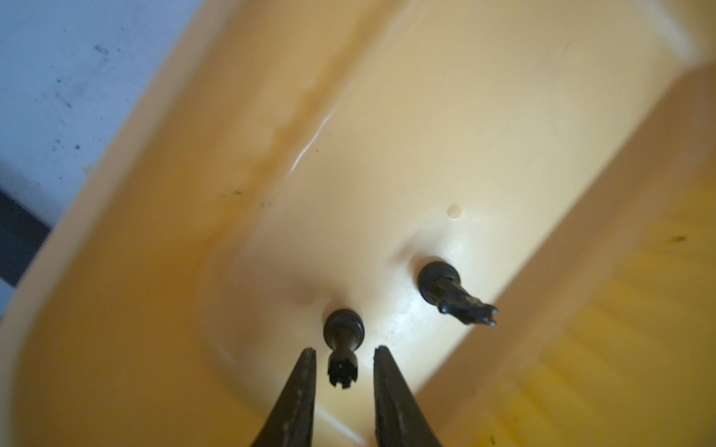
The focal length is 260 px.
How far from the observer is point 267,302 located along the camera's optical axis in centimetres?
11.3

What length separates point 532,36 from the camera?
0.380ft

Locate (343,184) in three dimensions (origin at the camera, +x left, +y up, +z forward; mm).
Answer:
(7, 16, 112)

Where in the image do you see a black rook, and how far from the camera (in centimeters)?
(343, 329), 11.2 centimeters

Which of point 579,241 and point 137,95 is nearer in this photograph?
point 137,95

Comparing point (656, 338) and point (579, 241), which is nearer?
point (656, 338)

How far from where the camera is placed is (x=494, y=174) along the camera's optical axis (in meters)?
0.120

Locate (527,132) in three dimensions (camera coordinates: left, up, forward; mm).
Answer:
(-76, 39, 120)

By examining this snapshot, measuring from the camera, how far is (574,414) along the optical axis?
107 millimetres

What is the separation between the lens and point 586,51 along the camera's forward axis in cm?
11.9

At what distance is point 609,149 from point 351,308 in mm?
138

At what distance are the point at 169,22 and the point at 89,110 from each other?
48 mm

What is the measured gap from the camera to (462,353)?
12.7 cm

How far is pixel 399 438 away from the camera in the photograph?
0.215 ft

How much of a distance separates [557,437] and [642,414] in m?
0.028

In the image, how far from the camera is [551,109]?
0.120 m

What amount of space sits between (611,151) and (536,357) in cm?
9.6

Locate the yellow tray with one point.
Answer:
[146,233]
